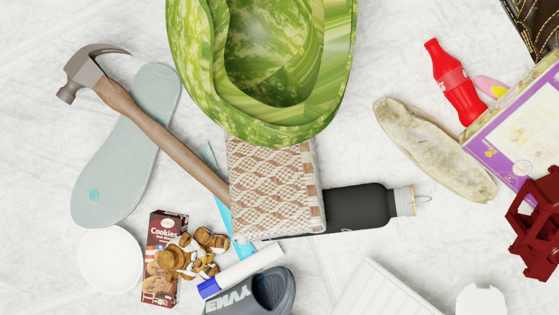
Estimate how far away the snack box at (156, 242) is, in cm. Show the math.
Edge pixels: (170, 211), (156, 305)
True span ≈ 14.4 cm
Span in the image = √((170 - 156)² + (305 - 211)²) = 95 px
Focal length ≈ 570 px
Depth = focal length × true span / span in the image = 570 × 14.4 / 95 = 86.4 cm
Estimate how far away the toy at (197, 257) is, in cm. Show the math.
Edge pixels: (157, 252), (225, 251)
True span ≈ 9.7 cm
Span in the image = √((225 - 157)² + (252 - 251)²) = 68 px
Depth = focal length × true span / span in the image = 570 × 9.7 / 68 = 81.3 cm
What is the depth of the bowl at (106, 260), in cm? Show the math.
Edge pixels: (112, 225), (112, 295)
True span ≈ 10.8 cm
Span in the image = 295 - 225 = 70 px
Depth = focal length × true span / span in the image = 570 × 10.8 / 70 = 87.9 cm
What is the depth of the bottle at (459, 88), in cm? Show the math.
Edge pixels: (428, 40), (476, 119)
True span ≈ 11.6 cm
Span in the image = √((476 - 428)² + (119 - 40)²) = 92 px
Depth = focal length × true span / span in the image = 570 × 11.6 / 92 = 71.9 cm
